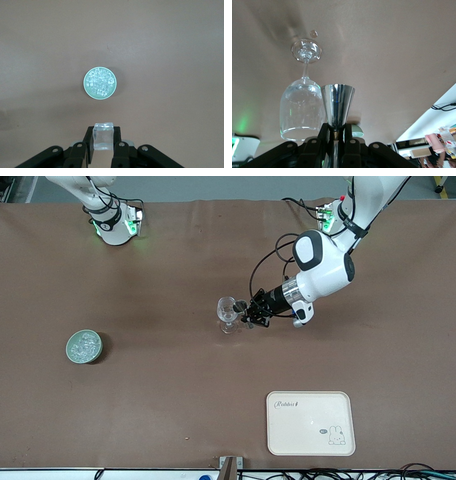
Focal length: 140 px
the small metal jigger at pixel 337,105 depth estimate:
5.3 inches.
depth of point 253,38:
10.9 inches.
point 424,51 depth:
14.6 inches.
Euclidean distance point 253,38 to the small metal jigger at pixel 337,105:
10.1 inches.
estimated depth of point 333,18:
10.5 inches.
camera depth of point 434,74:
18.5 inches.
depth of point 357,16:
10.6 inches.
